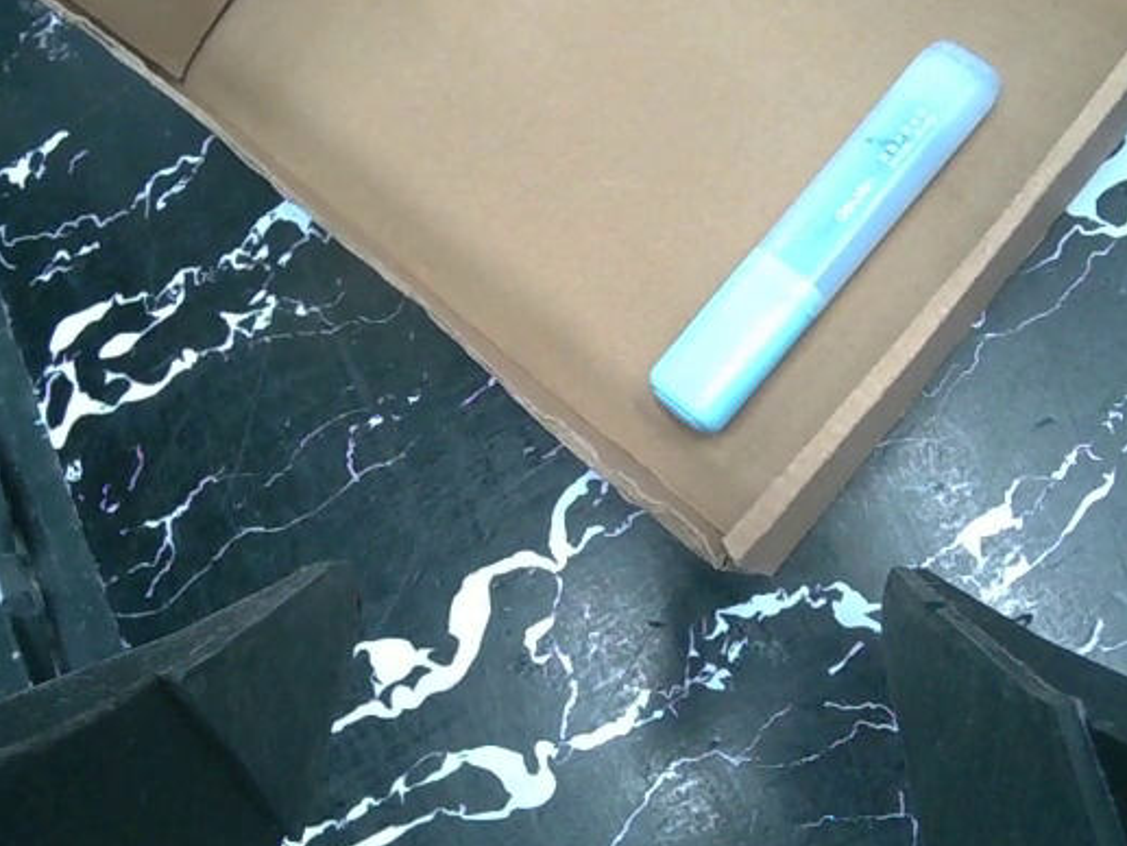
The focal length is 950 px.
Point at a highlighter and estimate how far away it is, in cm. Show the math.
Location: (766, 304)
Opposite edges: (674, 414), (975, 56)
Apparent size = √((975 - 674)² + (414 - 56)²) = 468 px
True size ≈ 11.9 cm
Depth = focal length · true size / apparent size = 950 · 11.9 / 468 = 24.2 cm
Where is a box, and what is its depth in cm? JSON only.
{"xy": [548, 116], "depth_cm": 27.6}
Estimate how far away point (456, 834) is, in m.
0.256
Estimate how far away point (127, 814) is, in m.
0.085
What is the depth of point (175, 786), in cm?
9.4
